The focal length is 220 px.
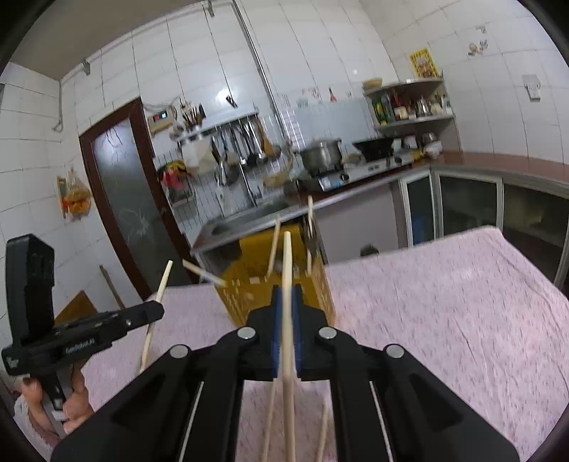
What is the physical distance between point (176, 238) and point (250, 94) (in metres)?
1.186

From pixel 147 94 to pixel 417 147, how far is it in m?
2.195

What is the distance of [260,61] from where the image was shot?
1268 millimetres

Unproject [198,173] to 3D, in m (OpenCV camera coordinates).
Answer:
(-0.543, -0.374, 1.271)

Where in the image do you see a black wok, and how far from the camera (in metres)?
(373, 146), 1.271 metres

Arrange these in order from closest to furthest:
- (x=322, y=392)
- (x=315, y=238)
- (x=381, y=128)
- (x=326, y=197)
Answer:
1. (x=322, y=392)
2. (x=315, y=238)
3. (x=326, y=197)
4. (x=381, y=128)

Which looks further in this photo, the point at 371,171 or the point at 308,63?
the point at 308,63

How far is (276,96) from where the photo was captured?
1.378 metres

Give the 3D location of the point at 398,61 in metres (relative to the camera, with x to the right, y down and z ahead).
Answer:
(1.081, -1.650, 1.395)

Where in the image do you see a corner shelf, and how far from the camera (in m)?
[409, 121], 1.327 m

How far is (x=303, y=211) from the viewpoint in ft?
3.361

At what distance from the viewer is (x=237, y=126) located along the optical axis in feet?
4.325

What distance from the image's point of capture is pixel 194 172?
1253 mm

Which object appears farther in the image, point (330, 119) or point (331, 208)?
point (330, 119)

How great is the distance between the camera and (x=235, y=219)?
51.34 inches

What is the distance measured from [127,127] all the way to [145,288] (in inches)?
51.08

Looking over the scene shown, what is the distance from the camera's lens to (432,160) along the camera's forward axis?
1.210 metres

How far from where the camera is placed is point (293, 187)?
4.803 feet

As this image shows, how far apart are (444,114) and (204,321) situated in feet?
6.391
